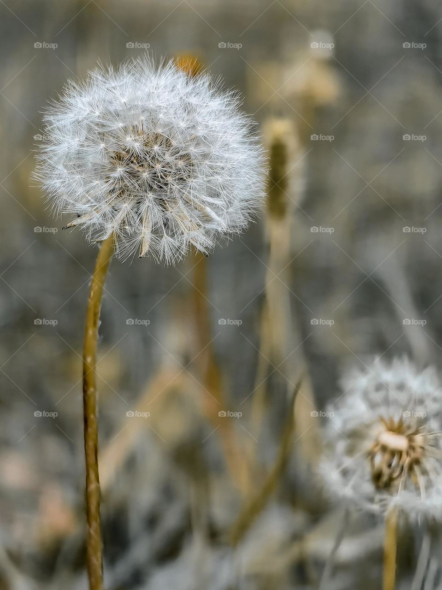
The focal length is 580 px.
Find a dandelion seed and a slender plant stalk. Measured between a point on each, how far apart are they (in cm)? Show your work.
Dandelion seed: pixel (151, 159), depth ≈ 11.1 cm
Slender plant stalk: pixel (268, 480), depth ≈ 13.0 cm
Offset in the image plane ≈ 7.2 cm
Depth offset = 13.0 - 11.1 = 1.9 cm
Distance = √(offset in the image plane² + depth offset²) = √(7.2² + 1.9²) = 7.4 cm
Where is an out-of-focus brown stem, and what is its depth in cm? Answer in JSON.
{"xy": [216, 381], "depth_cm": 13.0}
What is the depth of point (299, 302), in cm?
13.1
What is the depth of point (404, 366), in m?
0.131
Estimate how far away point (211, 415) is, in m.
0.130
